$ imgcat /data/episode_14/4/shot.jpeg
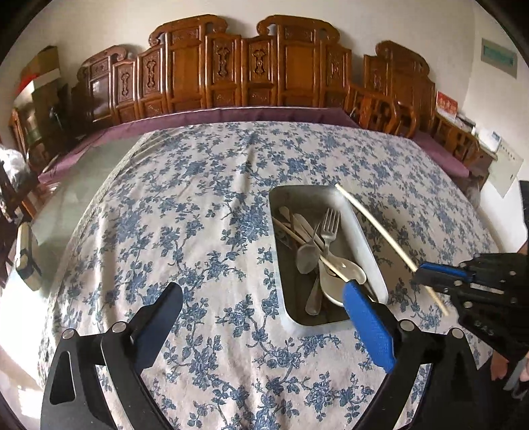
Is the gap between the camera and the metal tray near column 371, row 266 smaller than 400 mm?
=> yes
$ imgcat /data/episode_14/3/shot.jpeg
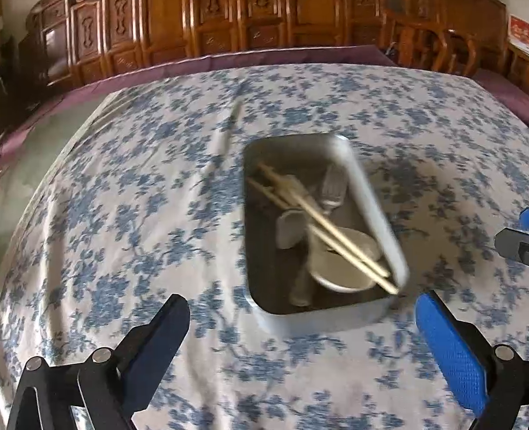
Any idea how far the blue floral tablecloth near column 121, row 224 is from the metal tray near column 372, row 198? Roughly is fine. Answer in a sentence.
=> The actual distance between the blue floral tablecloth near column 121, row 224 and the metal tray near column 372, row 198 is close to 289 mm.
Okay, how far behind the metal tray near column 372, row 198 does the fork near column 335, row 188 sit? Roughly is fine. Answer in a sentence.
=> How much farther the fork near column 335, row 188 is than the metal tray near column 372, row 198 from the camera: 73 mm.
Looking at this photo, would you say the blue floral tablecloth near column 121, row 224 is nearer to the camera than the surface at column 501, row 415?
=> no
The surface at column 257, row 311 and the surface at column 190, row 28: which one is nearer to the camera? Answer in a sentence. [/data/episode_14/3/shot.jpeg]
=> Comparing how far the surface at column 257, row 311 and the surface at column 190, row 28 are from the camera, the nearer is the surface at column 257, row 311.
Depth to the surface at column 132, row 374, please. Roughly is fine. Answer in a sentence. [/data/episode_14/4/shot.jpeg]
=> The depth of the surface at column 132, row 374 is 42 mm.
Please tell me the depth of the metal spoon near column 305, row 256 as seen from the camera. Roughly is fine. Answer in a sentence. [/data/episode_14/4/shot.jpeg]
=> The camera sees the metal spoon near column 305, row 256 at a depth of 256 mm.
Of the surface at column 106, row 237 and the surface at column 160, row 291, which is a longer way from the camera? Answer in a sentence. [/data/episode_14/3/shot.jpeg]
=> Comparing the surface at column 106, row 237 with the surface at column 160, row 291, the object at greater depth is the surface at column 106, row 237.
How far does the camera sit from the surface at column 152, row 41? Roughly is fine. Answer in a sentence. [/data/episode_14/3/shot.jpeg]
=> The camera sees the surface at column 152, row 41 at a depth of 1093 mm.
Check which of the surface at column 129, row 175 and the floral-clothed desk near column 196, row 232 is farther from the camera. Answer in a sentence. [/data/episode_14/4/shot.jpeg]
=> Ranking the surface at column 129, row 175 and the floral-clothed desk near column 196, row 232 by depth, the farther comes out as the surface at column 129, row 175.
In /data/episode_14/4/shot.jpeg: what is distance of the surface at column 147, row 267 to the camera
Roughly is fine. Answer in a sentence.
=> Measured from the camera, the surface at column 147, row 267 is 264 mm away.
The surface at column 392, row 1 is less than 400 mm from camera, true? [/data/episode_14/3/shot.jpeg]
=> no
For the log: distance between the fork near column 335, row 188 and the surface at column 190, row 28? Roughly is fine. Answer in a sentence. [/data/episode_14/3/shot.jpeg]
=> The actual distance between the fork near column 335, row 188 and the surface at column 190, row 28 is close to 1208 mm.
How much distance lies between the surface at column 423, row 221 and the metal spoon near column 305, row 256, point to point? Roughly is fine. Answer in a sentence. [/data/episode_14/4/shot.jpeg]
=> The distance from the surface at column 423, row 221 to the metal spoon near column 305, row 256 is 305 mm.
